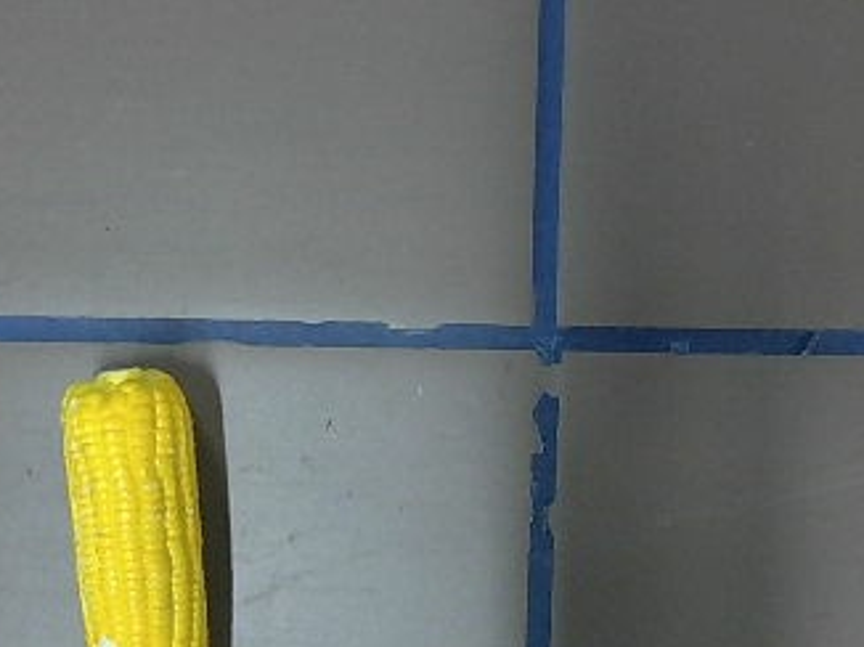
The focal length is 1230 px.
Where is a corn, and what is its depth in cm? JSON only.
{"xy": [133, 483], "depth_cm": 45.9}
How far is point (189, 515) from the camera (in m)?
0.475
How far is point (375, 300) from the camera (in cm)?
48.7
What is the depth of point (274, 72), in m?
0.473
